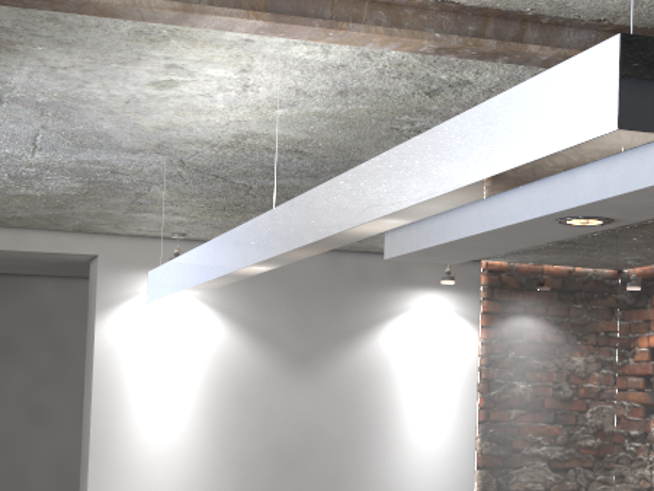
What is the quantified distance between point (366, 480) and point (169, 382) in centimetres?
123

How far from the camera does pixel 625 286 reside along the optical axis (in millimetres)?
5877

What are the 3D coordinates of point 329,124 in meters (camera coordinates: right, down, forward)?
(0.01, -0.37, 3.96)

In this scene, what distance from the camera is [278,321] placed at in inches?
275

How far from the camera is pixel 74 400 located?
7.95m

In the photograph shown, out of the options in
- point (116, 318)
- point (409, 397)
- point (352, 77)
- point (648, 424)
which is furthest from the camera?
point (409, 397)

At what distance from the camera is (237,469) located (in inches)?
269

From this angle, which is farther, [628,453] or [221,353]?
[221,353]

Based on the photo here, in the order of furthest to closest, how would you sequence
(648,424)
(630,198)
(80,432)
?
1. (80,432)
2. (648,424)
3. (630,198)

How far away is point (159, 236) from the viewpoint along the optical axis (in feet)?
22.3

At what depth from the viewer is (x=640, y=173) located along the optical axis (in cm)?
413

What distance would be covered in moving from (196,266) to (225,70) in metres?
0.63

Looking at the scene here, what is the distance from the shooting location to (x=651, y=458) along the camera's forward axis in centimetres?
555

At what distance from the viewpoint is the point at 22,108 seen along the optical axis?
386 cm

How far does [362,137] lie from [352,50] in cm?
102

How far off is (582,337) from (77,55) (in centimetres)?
361

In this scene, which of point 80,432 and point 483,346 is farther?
point 80,432

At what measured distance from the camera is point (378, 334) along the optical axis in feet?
23.5

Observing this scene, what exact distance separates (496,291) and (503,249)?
57.6 inches

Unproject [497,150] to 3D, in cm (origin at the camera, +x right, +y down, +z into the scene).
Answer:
(24, -13, 181)

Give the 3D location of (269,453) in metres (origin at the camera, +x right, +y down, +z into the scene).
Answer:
(-0.31, 1.13, 6.90)

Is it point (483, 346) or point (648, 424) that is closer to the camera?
point (648, 424)

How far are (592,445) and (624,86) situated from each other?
4749mm
